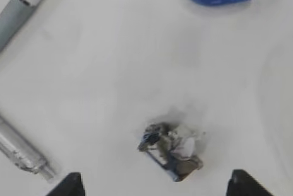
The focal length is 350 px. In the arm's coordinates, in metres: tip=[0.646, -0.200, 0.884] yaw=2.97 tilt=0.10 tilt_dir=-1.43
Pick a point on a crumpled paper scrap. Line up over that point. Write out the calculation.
Crumpled paper scrap: at (171, 148)
Going straight down, the gripper lands at: (155, 99)
Error right in the image ≈ 0.010 m
Error up in the image ≈ -0.022 m
Image right, in the arm's axes = (cos(yaw), sin(yaw)) = (cos(2.97), sin(2.97)) = (-0.985, 0.171)
Image up, in the arm's axes = (-sin(yaw), cos(yaw)) = (-0.171, -0.985)
Move = error right * image right + error up * image up = 0.010 * (-0.985, 0.171) + (-0.022) * (-0.171, -0.985) = (-0.006, 0.023) m
Target = tip + move = (0.646, -0.200) + (-0.006, 0.023) = (0.640, -0.177) m
Length of the move = sqrt((-0.006)^2 + 0.023^2) = 0.024 m
Lined up before the move (within 0.02 m)? 0.024 >= 0.02, so no
